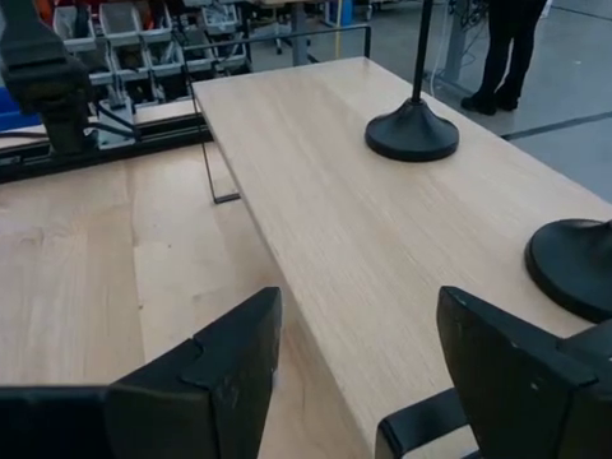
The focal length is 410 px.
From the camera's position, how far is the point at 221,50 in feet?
7.090

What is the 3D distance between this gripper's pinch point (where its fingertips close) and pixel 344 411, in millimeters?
63

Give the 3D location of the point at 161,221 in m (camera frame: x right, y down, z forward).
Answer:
(-0.167, -0.010, 0.486)

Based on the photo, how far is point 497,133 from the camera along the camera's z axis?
7.729ft

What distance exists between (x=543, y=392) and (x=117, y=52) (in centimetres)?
230.9

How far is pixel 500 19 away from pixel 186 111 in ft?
6.915

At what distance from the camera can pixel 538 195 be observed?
0.814ft

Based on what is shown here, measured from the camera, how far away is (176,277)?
1.354 feet

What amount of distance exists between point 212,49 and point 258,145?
6.768ft

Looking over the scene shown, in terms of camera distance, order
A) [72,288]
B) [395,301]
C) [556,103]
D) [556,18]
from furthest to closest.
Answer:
[556,18] → [556,103] → [72,288] → [395,301]

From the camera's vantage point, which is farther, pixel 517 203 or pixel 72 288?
pixel 72 288

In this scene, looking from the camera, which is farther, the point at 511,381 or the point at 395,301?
the point at 395,301

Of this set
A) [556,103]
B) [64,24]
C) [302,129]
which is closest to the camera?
[302,129]

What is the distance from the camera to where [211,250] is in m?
0.444

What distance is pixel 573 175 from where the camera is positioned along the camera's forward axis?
1986 mm

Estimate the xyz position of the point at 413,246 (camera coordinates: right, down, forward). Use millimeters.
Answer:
(57, 9, 217)

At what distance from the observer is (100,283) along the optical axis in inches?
16.17

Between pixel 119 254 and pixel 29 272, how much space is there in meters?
0.087

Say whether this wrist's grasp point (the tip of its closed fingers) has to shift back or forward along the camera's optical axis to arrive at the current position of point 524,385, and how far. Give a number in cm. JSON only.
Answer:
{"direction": "back", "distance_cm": 4.1}

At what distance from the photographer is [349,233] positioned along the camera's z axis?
228 mm

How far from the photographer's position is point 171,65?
81.16 inches

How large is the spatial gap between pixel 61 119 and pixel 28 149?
83 mm

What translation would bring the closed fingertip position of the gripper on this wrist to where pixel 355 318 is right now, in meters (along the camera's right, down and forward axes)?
(0.008, 0.019, 0.073)

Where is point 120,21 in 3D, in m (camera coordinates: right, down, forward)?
(-0.846, -0.951, 1.912)

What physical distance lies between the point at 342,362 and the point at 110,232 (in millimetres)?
393

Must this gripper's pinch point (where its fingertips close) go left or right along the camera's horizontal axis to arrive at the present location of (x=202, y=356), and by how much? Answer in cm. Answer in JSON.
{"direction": "left", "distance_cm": 3.1}

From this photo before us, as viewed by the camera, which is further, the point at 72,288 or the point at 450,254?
the point at 72,288
